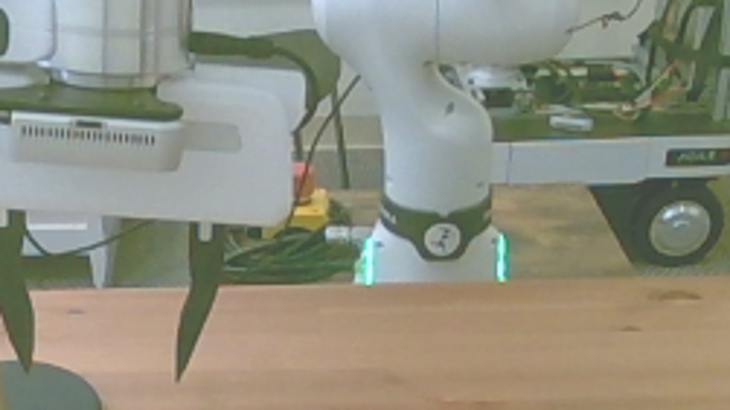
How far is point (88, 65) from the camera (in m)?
0.53
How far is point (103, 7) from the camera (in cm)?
52.2
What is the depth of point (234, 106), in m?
0.57
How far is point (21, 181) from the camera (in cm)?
58.5
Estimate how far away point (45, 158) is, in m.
0.58
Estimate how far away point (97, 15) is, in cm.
52.3
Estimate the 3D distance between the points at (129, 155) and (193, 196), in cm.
3.9
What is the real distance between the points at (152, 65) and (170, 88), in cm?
2.3
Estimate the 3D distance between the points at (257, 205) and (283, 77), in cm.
6.7
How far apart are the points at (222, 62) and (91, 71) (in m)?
0.07
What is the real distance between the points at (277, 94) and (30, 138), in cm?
12.8
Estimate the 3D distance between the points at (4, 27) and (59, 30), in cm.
2.8
